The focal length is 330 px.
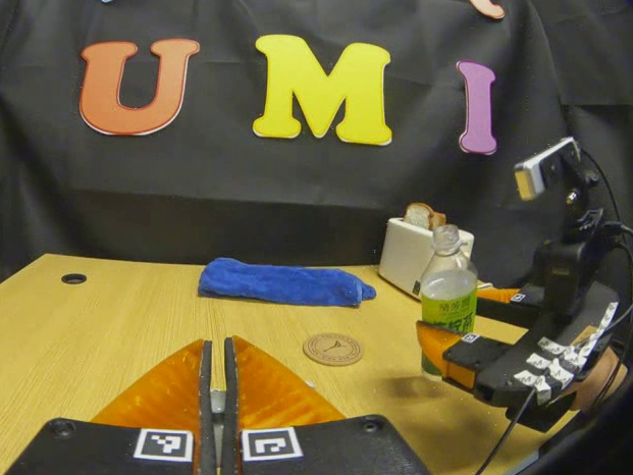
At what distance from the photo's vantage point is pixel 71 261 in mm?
602

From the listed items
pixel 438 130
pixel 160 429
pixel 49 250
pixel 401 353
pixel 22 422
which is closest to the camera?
pixel 160 429

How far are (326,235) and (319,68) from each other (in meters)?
0.47

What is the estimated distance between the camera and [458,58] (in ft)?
2.56

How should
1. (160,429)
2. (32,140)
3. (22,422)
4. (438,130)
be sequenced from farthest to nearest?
(438,130) > (32,140) > (22,422) > (160,429)

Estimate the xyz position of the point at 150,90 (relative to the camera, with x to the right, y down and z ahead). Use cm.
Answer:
(-37.9, -40.6, 63.2)

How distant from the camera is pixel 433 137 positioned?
0.80 m

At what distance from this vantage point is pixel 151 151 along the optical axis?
65.2 cm

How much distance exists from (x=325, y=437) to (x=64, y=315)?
0.51 meters

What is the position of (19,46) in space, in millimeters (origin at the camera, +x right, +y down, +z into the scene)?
(-757, -603, 453)

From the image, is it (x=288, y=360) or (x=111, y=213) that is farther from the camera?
(x=111, y=213)

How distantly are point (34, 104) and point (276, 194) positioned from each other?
27.09 inches

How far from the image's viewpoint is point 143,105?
24.89 inches

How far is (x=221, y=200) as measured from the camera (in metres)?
0.71

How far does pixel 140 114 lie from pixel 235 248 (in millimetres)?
435

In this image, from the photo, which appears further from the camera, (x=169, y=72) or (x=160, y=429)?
(x=169, y=72)

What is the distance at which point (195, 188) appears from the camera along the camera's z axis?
68.8cm

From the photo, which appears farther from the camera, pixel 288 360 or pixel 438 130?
pixel 438 130

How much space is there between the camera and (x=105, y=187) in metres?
0.63

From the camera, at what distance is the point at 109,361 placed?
32.2cm

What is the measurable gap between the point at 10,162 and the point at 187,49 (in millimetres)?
588

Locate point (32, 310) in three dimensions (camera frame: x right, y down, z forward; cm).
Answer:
(-43.6, 15.2, 36.2)

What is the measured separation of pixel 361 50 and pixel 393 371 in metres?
0.80
